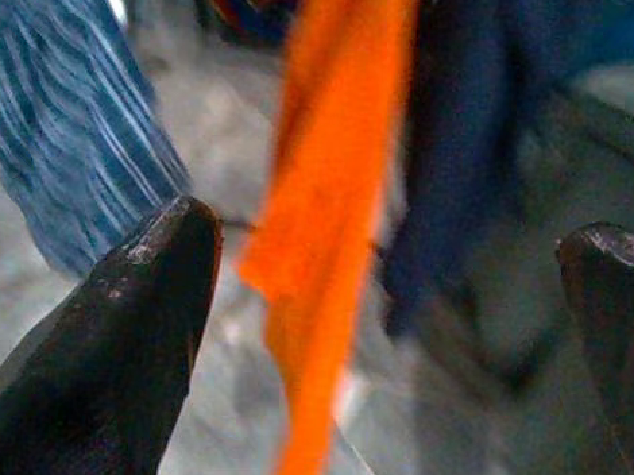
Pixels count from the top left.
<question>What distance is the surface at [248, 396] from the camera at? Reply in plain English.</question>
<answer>Roughly 85.1 centimetres.</answer>
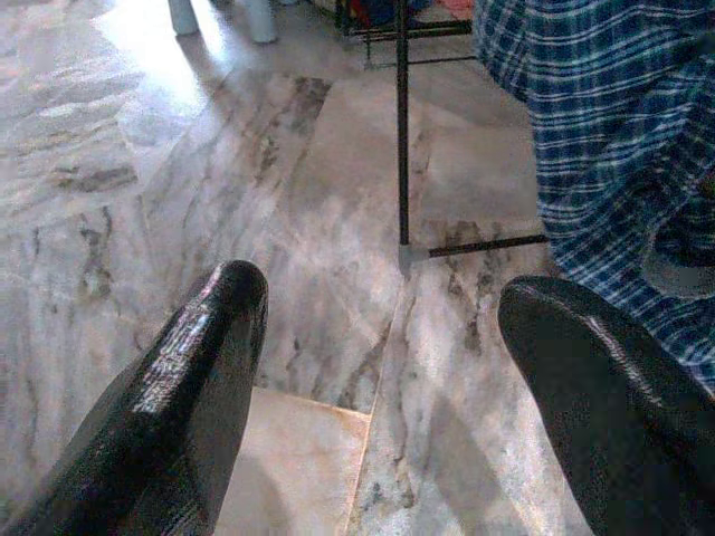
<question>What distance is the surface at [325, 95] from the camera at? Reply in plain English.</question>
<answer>Roughly 115.8 centimetres.</answer>
